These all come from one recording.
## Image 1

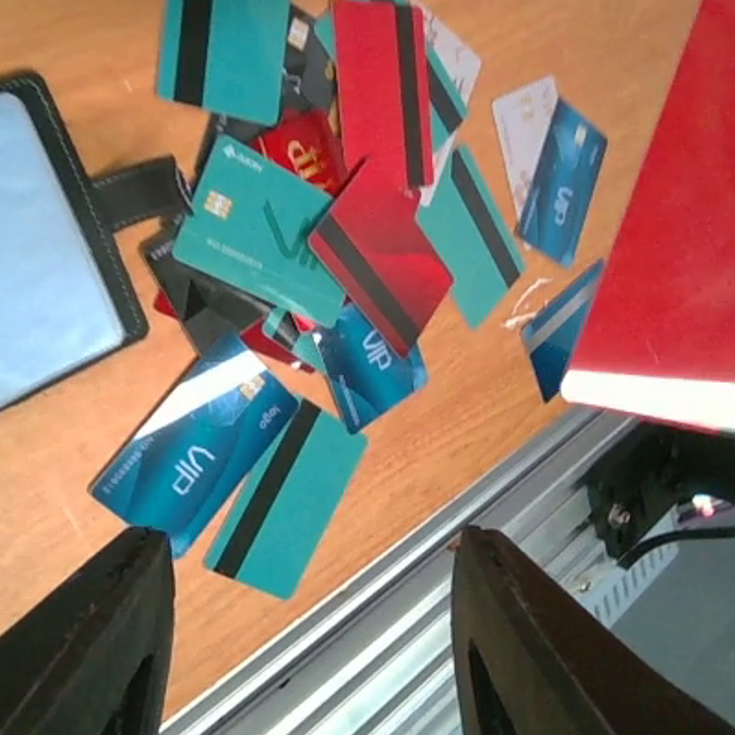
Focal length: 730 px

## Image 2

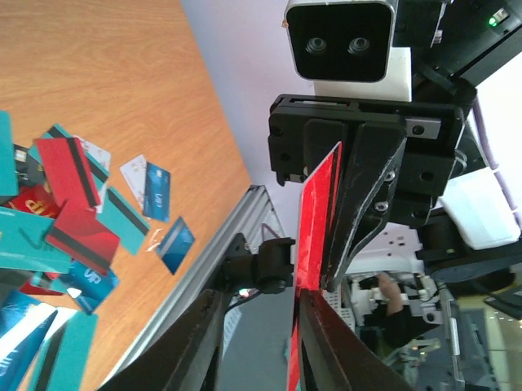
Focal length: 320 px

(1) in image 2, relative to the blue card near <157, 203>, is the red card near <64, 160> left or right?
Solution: left
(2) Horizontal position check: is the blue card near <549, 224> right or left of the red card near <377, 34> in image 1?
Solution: right
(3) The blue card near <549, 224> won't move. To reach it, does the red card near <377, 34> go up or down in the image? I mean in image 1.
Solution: down
